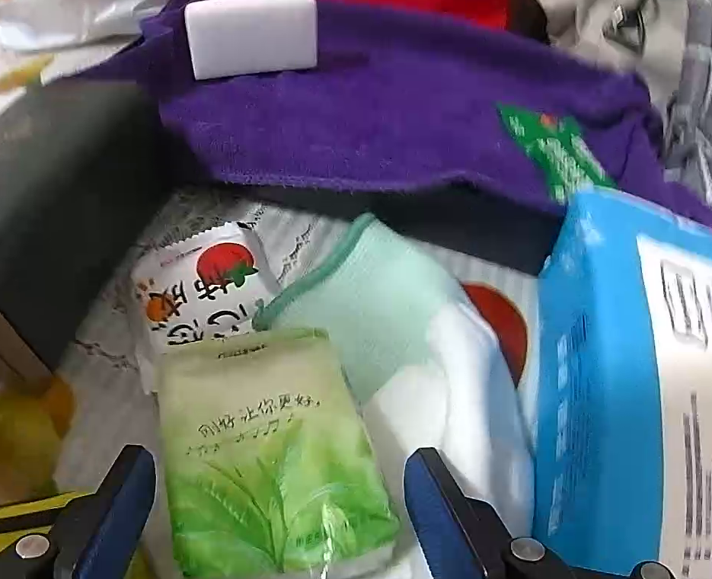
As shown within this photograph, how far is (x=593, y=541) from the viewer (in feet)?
0.280

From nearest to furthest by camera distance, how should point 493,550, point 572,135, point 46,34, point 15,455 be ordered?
point 493,550, point 15,455, point 572,135, point 46,34

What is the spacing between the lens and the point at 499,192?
0.166 m

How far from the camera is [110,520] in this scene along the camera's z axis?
74 millimetres

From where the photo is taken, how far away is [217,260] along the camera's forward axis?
17.8cm

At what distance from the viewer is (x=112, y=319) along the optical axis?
168mm

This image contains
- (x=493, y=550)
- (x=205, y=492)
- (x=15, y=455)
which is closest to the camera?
(x=493, y=550)

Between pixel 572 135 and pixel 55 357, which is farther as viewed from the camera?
pixel 572 135

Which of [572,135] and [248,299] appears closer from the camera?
[248,299]

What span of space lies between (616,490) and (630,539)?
0.041ft

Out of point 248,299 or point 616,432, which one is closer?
point 616,432

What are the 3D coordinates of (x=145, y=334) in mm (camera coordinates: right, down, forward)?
(-80, 16, 165)

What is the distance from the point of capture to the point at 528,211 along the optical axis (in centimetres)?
16.9

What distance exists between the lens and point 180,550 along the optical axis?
0.276 feet

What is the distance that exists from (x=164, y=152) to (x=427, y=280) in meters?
0.125

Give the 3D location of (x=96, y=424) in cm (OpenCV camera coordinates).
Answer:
(-9.0, 4.7, 14.1)

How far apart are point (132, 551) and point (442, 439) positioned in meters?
0.084

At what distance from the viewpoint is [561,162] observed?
0.791ft

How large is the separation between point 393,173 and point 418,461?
109mm

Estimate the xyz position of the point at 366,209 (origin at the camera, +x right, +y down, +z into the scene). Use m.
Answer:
(0.005, -0.033, 0.194)

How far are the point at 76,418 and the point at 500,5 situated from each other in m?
0.373

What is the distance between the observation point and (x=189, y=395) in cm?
11.9

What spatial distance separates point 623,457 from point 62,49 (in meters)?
0.487
